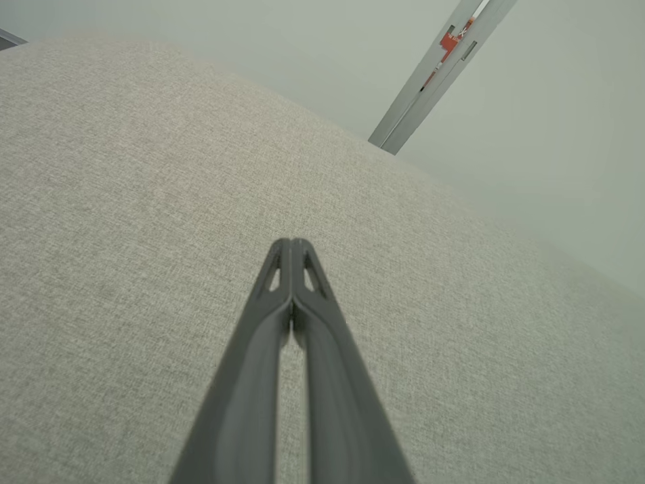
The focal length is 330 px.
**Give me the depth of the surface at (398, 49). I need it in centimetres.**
about 62.0 centimetres

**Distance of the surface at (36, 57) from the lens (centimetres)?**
about 24.2 centimetres

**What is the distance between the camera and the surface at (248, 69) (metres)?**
about 0.665 metres

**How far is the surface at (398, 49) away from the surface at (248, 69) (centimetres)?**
about 29.7 centimetres

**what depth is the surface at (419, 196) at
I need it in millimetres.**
about 366 millimetres

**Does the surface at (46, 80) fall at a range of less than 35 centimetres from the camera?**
yes

